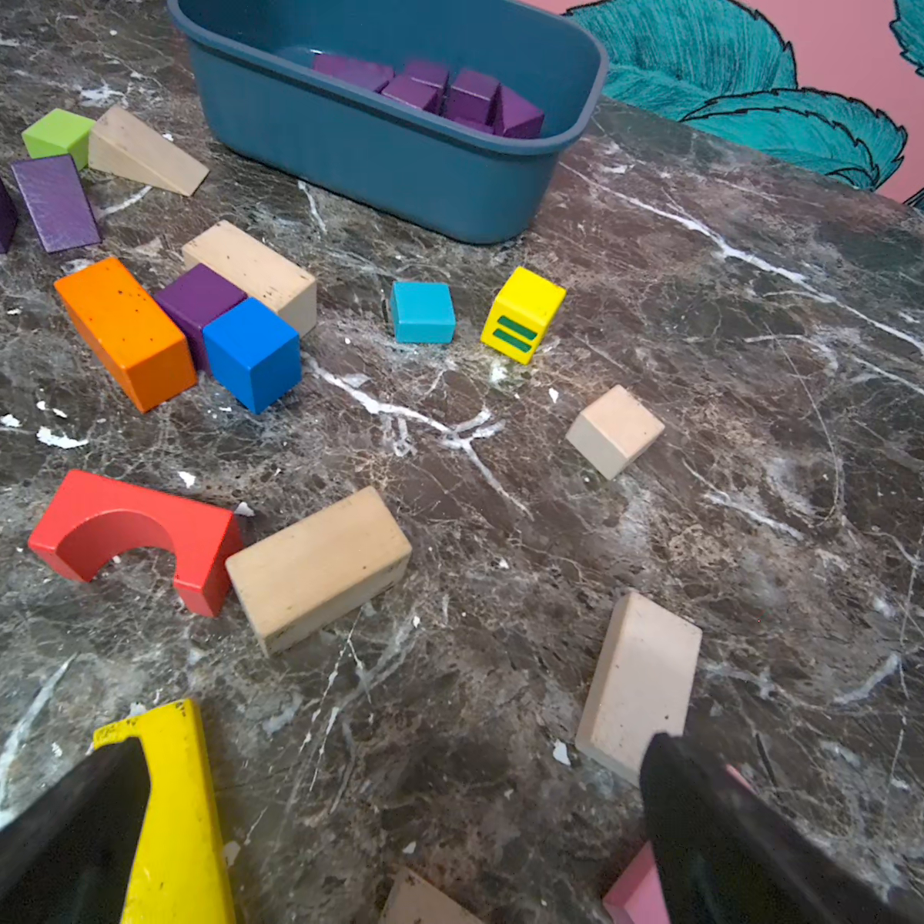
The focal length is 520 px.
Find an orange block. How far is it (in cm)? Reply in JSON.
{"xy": [118, 316], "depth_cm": 22.3}
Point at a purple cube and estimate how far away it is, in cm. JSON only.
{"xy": [200, 296], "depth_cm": 23.4}
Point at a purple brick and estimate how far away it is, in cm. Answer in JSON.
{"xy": [46, 178], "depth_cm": 26.8}
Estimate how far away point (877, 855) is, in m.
0.183
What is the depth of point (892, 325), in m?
0.333
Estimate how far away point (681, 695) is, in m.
0.187
